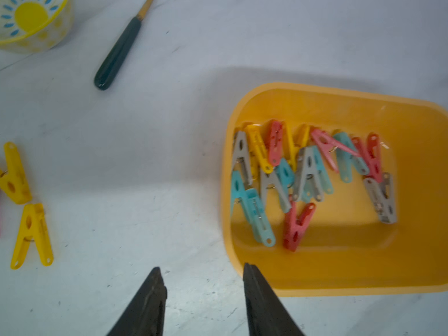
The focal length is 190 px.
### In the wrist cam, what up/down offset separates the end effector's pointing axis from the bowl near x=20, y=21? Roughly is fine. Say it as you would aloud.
up by one hundred twenty millimetres

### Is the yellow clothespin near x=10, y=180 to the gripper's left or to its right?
left

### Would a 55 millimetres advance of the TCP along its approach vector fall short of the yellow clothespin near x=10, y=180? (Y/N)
Y

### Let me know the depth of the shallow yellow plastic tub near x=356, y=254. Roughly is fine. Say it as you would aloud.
two hundred twenty-three millimetres

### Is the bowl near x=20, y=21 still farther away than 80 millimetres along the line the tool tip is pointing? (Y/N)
Y

